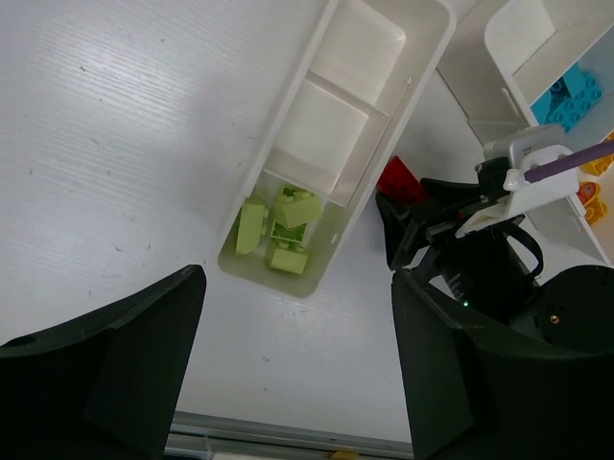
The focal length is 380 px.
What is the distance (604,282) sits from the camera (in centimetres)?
20.1

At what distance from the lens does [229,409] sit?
419 mm

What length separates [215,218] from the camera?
35.0 centimetres

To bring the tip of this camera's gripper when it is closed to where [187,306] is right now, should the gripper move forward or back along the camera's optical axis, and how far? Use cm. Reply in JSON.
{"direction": "back", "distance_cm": 1.9}

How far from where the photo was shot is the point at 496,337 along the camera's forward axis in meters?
0.077

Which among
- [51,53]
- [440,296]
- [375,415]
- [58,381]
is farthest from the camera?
[375,415]

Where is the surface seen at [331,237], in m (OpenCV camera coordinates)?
(0.022, 0.003, 0.339)

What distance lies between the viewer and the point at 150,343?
0.337 ft

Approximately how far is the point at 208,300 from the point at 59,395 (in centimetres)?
31.2

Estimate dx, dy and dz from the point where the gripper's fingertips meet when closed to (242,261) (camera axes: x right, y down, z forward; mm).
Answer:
(-51, 8, 184)

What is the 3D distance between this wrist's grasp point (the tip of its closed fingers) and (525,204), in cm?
15.6

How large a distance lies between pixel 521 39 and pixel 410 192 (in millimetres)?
187

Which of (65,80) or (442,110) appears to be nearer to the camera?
(65,80)

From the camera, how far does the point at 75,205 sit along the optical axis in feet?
1.035

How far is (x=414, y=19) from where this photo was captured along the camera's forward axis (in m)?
0.314

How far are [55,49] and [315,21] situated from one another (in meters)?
0.204

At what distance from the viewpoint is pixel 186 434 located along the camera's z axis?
41.3 centimetres

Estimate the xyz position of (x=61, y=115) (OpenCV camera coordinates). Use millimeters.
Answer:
(-193, -93, 294)

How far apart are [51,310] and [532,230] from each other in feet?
1.717

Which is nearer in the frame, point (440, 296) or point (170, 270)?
point (440, 296)

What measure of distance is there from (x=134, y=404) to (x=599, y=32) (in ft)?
1.425

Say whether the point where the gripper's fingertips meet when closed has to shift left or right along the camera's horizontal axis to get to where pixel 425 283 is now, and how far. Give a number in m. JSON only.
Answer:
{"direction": "right", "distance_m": 0.045}

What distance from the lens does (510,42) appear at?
1.203ft

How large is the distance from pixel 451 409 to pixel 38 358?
0.261 ft

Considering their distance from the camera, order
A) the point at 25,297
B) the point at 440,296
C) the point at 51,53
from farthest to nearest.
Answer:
the point at 25,297, the point at 51,53, the point at 440,296

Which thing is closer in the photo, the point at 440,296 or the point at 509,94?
the point at 440,296

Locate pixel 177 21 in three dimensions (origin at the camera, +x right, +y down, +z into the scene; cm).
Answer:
(-10.2, -16.7, 29.4)
